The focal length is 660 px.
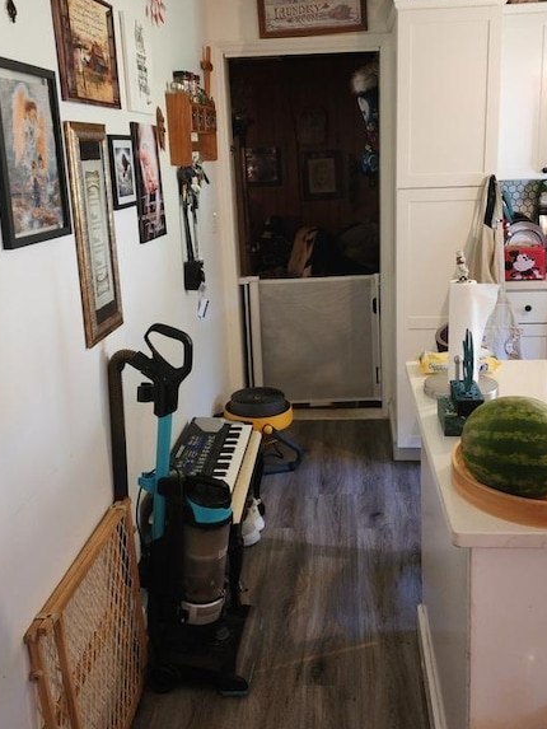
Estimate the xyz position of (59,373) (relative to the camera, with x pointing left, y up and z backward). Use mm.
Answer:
(535, -19, -1668)

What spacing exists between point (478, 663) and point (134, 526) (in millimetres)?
1176

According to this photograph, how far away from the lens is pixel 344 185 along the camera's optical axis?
5163 millimetres

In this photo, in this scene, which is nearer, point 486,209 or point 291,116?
point 486,209

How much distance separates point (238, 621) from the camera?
2304mm

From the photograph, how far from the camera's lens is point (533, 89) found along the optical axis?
3.16 metres

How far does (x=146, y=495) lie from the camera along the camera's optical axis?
7.68 feet

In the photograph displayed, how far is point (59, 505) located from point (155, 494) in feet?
1.29

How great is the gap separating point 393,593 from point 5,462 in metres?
1.62

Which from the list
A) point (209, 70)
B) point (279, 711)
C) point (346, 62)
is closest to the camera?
point (279, 711)

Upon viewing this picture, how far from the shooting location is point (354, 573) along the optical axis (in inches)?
105

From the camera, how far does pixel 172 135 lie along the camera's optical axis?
2.68 metres

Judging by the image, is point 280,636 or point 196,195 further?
point 196,195

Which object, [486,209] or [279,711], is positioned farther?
[486,209]

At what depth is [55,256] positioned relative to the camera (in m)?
1.63

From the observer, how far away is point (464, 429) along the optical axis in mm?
1296

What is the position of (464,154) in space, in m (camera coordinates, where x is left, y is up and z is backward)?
(-0.93, 1.02, -3.09)

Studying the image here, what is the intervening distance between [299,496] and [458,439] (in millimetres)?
1820

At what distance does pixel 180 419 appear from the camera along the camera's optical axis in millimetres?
2775

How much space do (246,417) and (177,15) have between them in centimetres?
185

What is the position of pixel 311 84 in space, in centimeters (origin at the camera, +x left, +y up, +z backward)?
(-29, 218, -497)

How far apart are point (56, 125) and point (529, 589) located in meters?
1.48

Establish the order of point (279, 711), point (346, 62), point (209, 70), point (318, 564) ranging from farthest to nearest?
point (346, 62)
point (209, 70)
point (318, 564)
point (279, 711)
